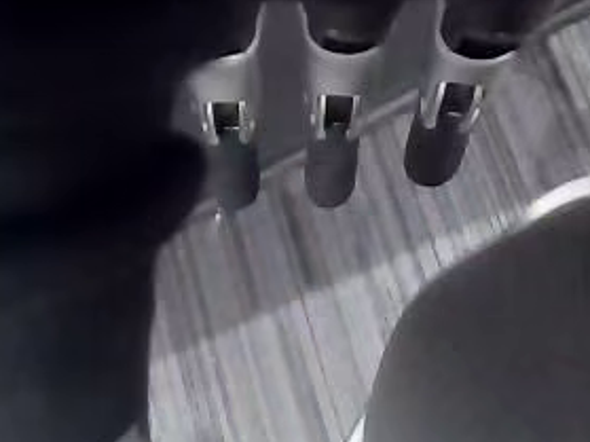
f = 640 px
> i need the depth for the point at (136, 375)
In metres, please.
Maybe 0.068 metres.
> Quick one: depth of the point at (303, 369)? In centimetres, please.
About 69.2 centimetres from the camera.
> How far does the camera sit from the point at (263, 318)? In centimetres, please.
The camera is 71.6 centimetres from the point at (263, 318).
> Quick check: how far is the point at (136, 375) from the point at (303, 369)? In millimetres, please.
The distance is about 642 millimetres.
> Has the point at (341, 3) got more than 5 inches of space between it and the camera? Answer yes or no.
no
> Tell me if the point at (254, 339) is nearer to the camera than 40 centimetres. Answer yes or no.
no
